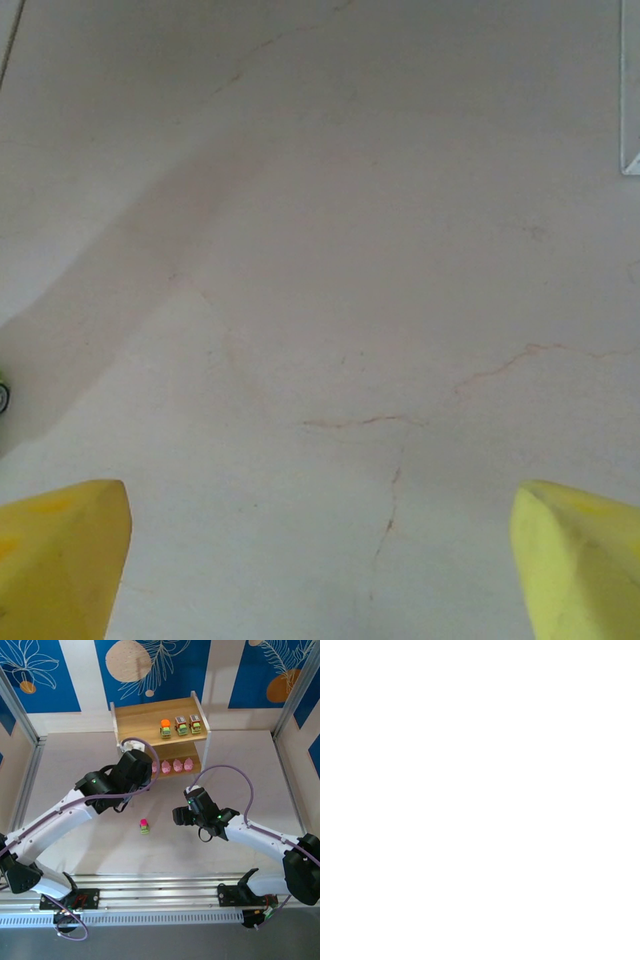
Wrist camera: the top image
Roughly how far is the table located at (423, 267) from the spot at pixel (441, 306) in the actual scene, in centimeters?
The table located at (423, 267) and the spot at pixel (441, 306) are 1.6 centimeters apart.
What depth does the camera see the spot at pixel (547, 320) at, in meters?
The distance between the lens and the spot at pixel (547, 320) is 0.180 meters.
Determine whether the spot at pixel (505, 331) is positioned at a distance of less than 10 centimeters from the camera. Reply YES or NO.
NO
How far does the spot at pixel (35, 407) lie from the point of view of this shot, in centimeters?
Looking through the camera, the spot at pixel (35, 407) is about 20.3 centimeters away.
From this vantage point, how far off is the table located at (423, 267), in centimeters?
The table located at (423, 267) has a depth from the camera of 19.2 centimeters.
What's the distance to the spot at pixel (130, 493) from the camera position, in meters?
In camera coordinates, the spot at pixel (130, 493) has a depth of 0.190 meters.
